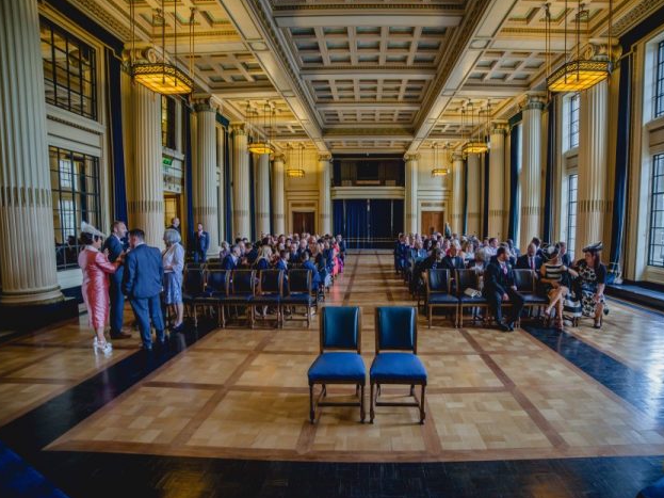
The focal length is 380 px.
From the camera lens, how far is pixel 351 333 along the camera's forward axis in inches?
152

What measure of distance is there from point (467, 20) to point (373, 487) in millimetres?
8537

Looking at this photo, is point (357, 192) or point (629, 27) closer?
point (629, 27)

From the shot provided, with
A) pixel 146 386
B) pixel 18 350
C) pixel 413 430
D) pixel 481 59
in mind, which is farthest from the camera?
pixel 481 59

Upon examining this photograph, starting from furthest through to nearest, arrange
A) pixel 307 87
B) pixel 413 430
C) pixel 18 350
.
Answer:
pixel 307 87, pixel 18 350, pixel 413 430

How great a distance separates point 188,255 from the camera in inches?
516

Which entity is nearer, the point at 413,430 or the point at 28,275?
the point at 413,430

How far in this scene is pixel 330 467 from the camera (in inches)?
110

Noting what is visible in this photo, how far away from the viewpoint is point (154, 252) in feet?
18.0

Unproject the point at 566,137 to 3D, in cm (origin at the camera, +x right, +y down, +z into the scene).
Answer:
(722, -344, 1126)

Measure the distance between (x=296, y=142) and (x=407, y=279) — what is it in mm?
12469

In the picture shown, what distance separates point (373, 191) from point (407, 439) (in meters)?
20.5

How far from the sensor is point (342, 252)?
15.2 meters

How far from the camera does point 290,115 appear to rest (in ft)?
53.4

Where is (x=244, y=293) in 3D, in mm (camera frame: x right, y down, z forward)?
(-1527, 794, 6951)

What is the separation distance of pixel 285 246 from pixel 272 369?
14.8ft

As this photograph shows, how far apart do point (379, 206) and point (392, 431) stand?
2071cm

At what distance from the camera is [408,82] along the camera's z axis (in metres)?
12.1

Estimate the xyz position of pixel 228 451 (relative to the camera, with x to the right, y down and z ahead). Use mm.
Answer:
(-789, 1568, 3043)

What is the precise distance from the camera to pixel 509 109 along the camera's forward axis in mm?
13835

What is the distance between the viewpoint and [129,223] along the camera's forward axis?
9558mm

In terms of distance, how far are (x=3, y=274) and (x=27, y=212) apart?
1.04 meters

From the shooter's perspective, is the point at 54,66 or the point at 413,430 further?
the point at 54,66
